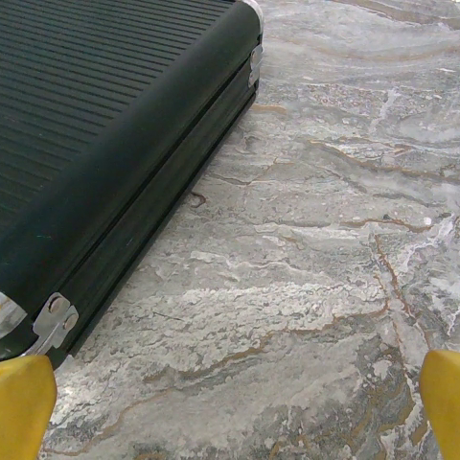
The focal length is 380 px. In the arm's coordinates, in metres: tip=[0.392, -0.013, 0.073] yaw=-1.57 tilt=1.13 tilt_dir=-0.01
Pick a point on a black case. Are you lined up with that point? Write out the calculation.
Black case: pixel (78, 114)
Spot straight below the gripper: (236, 423)
Offset right in the picture ≈ -0.059 m
Offset up in the picture ≈ 0.093 m
Picture right, in the arm's axes = (cos(yaw), sin(yaw)) = (cos(-1.57), sin(-1.57)) = (0.001, -1.000)
Picture up, in the arm's axes = (-sin(yaw), cos(yaw)) = (1.000, 0.001)
Move = offset right * picture right + offset up * picture up = -0.059 * (0.001, -1.000) + 0.093 * (1.000, 0.001) = (0.093, 0.059) m
Target = tip + move = (0.392, -0.013) + (0.093, 0.059) = (0.485, 0.046) m
Length of the move = sqrt(0.093^2 + 0.059^2) = 0.110 m
Lined up (within 0.02 m)? 0.110 >= 0.02, so no
